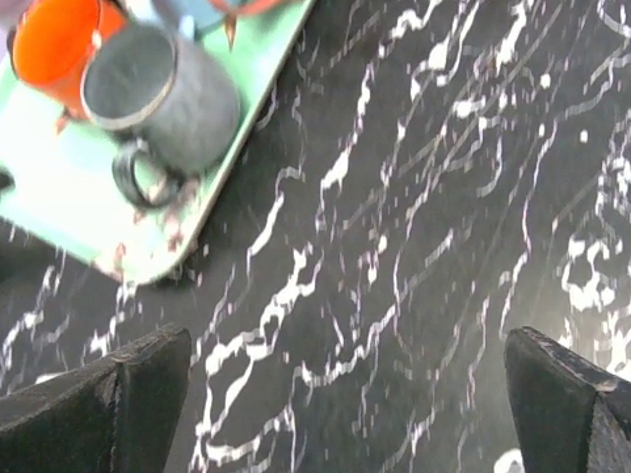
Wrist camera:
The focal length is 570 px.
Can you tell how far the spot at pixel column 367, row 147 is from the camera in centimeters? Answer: 41.4
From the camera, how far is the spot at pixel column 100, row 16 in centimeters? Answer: 44.0
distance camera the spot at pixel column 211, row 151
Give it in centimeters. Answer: 42.9
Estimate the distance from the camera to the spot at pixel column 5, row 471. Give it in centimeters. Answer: 7.7
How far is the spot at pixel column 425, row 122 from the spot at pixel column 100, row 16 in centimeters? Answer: 24.9
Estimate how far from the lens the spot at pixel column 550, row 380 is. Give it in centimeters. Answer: 10.6
